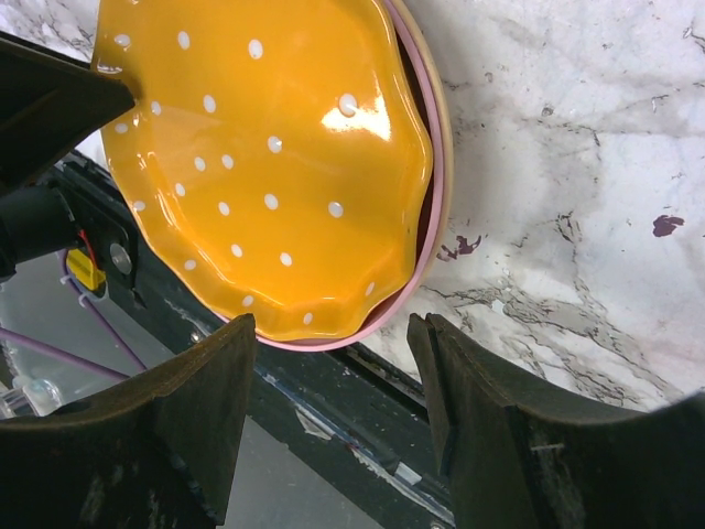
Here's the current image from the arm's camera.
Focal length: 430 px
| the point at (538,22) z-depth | 16 centimetres. |
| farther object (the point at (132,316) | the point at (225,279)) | The point at (132,316). |
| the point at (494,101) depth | 17 centimetres. |
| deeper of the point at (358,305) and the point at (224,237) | The point at (224,237). |
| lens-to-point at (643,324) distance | 18 centimetres. |
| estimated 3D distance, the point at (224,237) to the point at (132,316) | 24 centimetres. |
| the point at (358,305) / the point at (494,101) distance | 11 centimetres. |
